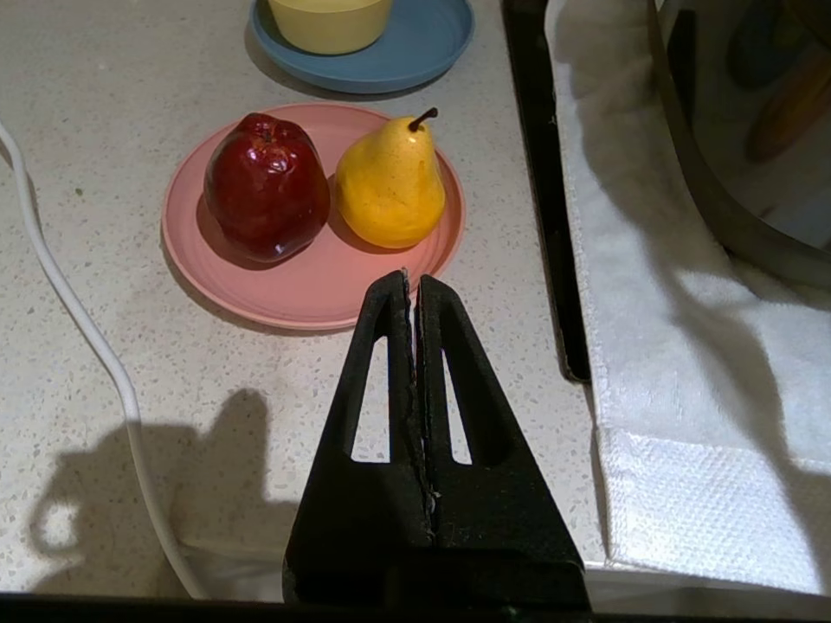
Prompt: Does the red apple lie within pixel columns 0 to width / 2?
A: yes
B: no
Response: A

Prompt: Before grasping, the arm should get the red apple into the image centre. Should the camera yaw right or left?
A: right
B: left
Response: B

